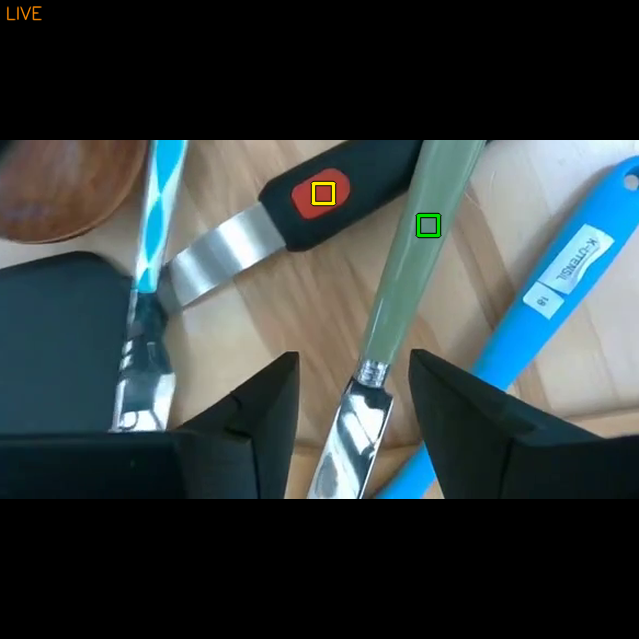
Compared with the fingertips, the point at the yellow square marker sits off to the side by 1.1 cm to the left.
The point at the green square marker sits 5.4 cm from the gripper's fingertips.
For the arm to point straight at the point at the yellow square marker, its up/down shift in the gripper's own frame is 5.0 cm up.
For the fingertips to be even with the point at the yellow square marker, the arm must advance 2.7 cm.
